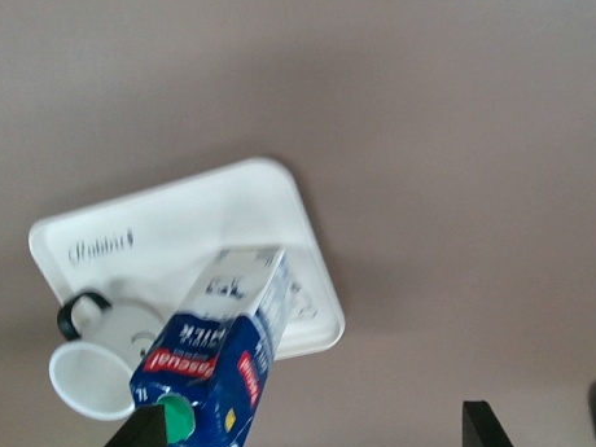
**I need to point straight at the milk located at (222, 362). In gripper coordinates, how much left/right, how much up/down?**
Left by 8.0cm / down by 6.4cm.

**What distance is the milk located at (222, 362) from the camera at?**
37.1cm.

